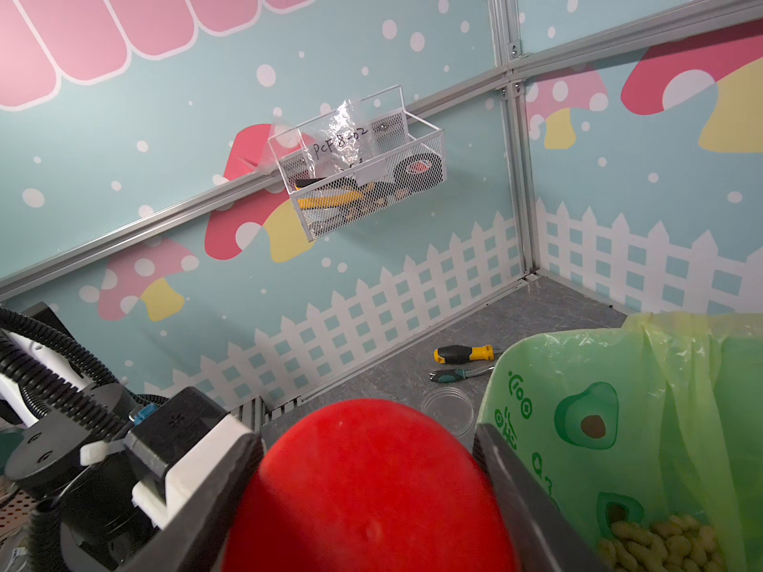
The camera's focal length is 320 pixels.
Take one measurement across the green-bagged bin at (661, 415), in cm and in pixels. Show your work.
Real span ≈ 17.7 cm
Edge pixels: (651, 314), (651, 522)
Span in the image = 522 - 314 = 208 px
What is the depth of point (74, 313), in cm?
57.6
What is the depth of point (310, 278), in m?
0.680
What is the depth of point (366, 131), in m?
0.534
